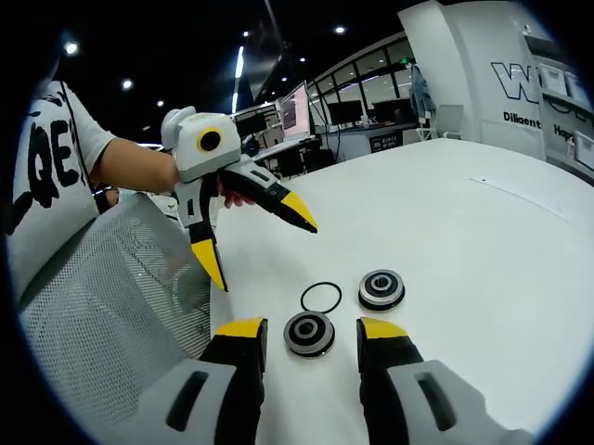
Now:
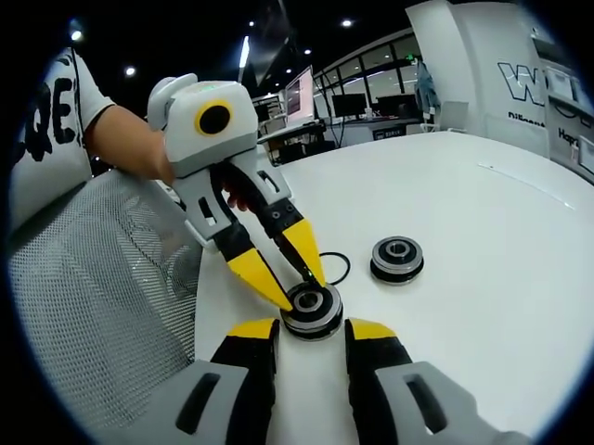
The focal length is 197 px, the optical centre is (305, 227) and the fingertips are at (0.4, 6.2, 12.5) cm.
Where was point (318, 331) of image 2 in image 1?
[316, 352]
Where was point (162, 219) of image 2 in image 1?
[164, 237]
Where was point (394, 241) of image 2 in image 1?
[379, 275]
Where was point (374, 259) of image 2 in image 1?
[361, 292]
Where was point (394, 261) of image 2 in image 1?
[378, 294]
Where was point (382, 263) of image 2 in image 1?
[368, 297]
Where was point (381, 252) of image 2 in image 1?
[367, 286]
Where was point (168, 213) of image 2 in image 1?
[169, 234]
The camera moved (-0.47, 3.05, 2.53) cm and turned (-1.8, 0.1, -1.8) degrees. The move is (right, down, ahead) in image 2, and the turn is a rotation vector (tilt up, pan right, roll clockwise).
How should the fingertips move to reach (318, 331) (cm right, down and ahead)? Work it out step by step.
Match in image 1: (316, 352)
Lens distortion: too large to triangulate
Depth: about 11.0 cm
Right of the camera: about 0.8 cm
Down from the camera: about 6.5 cm
Offset = (right, down, depth) - fingertips = (0.8, 6.5, 11.0) - (0.4, 6.2, 12.5) = (0.4, 0.3, -1.5) cm
Between the fingers? yes
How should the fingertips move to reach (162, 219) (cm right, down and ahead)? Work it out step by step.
Match in image 1: (164, 237)
Lens distortion: too large to triangulate
Depth: about 24.0 cm
Right of the camera: about -21.5 cm
Down from the camera: about -1.2 cm
Offset = (right, down, depth) - fingertips = (-21.5, -1.2, 24.0) - (0.4, 6.2, 12.5) = (-21.9, -7.4, 11.5) cm
Between the fingers? no
